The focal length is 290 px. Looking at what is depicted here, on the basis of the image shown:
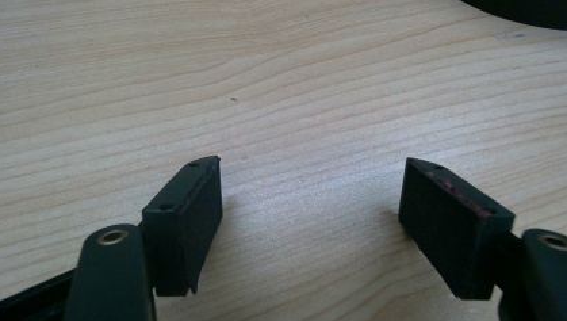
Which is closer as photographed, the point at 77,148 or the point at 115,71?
the point at 77,148

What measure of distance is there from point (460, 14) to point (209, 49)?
143 millimetres

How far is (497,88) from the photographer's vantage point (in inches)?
5.53

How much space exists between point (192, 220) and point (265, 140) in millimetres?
62

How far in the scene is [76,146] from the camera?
0.123m

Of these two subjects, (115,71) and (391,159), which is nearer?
(391,159)

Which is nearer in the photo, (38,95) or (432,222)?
(432,222)

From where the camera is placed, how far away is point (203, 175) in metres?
0.080

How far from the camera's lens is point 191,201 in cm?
7.0

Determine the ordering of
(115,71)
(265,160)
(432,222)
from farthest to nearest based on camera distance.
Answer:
(115,71)
(265,160)
(432,222)

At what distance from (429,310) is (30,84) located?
194mm

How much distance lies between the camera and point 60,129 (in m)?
0.127

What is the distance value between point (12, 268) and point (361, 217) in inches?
4.88

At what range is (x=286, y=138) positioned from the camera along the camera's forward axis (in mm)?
126

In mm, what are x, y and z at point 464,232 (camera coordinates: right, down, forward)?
(41, 16, 67)

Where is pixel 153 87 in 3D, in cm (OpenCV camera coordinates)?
(-6.2, -3.5, 13.9)

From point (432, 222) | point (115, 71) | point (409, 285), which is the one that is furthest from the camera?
point (115, 71)

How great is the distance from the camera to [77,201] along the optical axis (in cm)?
11.2

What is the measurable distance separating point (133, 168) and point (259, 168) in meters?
0.051

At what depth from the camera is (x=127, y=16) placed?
6.43 inches

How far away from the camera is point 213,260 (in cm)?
10.2

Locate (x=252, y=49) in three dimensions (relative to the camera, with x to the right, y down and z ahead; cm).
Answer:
(-1.6, -5.7, 15.2)

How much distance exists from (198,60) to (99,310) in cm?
12.7
